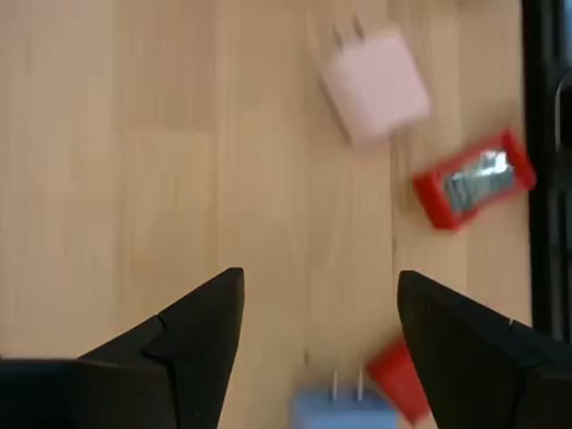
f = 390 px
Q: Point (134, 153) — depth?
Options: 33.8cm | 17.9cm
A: 17.9cm
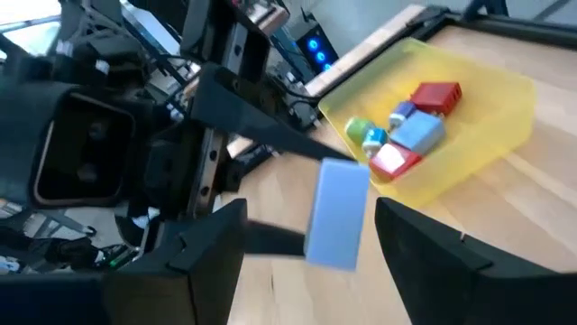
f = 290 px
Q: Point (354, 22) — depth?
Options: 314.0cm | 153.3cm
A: 314.0cm
